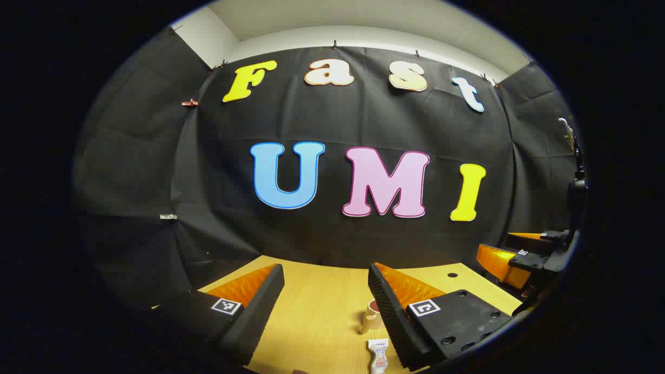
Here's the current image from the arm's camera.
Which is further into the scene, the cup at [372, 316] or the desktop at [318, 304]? desktop
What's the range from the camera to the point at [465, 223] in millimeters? 649
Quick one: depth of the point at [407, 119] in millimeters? 662
